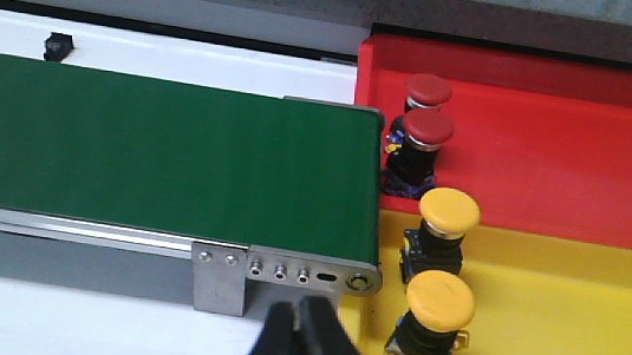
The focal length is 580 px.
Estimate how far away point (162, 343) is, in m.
0.369
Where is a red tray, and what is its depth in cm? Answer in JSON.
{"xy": [564, 146], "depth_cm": 54.7}
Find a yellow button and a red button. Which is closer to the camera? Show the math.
Yellow button: at (440, 300), depth ~ 31.9 cm
Red button: at (427, 89), depth ~ 46.0 cm
Depths: 31.9 < 46.0
Answer: yellow button
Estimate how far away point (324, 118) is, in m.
0.434
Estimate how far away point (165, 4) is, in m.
0.607
